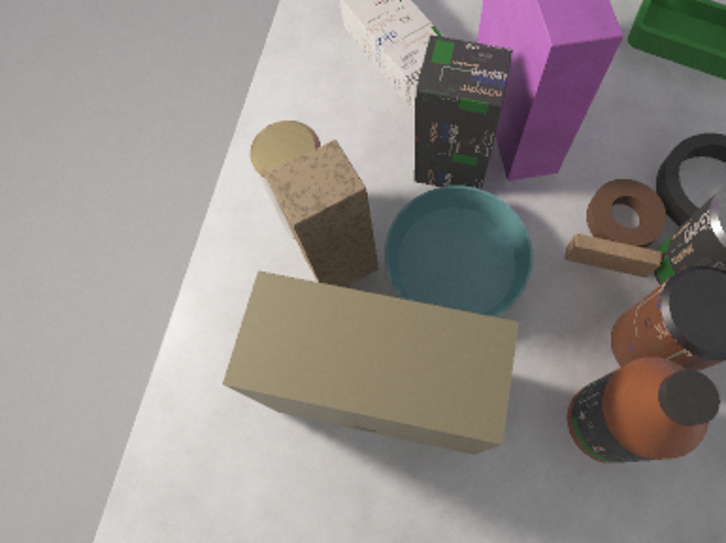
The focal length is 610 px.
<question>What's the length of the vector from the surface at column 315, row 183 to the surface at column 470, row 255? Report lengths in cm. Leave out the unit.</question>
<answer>20.0</answer>
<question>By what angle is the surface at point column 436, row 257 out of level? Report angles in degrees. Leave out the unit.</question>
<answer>0</answer>
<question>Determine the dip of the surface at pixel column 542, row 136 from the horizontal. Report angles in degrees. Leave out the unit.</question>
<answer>90</answer>
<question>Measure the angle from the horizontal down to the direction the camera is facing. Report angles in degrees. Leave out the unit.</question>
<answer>71</answer>
